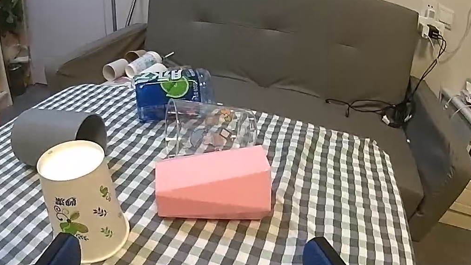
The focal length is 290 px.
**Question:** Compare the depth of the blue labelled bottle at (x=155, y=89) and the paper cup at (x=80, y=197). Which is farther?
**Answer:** blue labelled bottle

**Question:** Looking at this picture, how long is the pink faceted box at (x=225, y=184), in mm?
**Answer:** 94

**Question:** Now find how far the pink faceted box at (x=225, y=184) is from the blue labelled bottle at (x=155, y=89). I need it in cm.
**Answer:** 20.1

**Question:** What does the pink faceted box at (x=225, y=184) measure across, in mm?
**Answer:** 57

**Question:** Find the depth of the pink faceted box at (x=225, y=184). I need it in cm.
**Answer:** 22.8

